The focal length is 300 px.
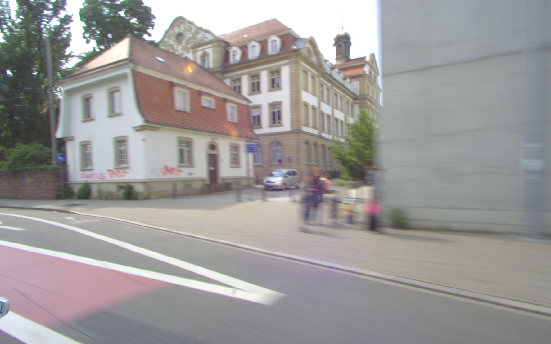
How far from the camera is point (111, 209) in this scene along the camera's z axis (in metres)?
14.3

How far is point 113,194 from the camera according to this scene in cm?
1992

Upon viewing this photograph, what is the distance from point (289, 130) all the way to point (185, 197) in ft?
71.7

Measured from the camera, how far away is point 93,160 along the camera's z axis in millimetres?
21147

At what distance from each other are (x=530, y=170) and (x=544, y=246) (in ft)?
5.29

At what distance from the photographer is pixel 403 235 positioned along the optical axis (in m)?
7.01

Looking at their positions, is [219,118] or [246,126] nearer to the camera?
[219,118]

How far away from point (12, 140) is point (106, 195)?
1888 centimetres

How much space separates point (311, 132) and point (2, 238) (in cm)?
3445

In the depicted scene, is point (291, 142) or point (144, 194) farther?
point (291, 142)

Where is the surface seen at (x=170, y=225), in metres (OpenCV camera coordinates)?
(-3.40, 1.66, 9.88)

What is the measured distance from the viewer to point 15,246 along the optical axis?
274 inches

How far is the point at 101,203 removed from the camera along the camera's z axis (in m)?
17.0

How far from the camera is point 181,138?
2081cm

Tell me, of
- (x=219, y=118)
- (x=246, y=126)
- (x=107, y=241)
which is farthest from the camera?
(x=246, y=126)

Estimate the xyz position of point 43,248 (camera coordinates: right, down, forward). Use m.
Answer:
(-5.10, 1.63, 6.73)

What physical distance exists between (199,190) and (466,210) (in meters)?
18.0

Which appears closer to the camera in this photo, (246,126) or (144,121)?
(144,121)

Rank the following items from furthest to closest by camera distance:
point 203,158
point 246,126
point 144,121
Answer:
point 246,126
point 203,158
point 144,121

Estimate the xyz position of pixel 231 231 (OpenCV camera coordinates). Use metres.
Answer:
(-1.24, 1.61, 8.51)

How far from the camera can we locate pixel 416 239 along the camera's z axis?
6.53 meters

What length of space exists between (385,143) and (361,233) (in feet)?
7.68

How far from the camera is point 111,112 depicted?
20094 mm
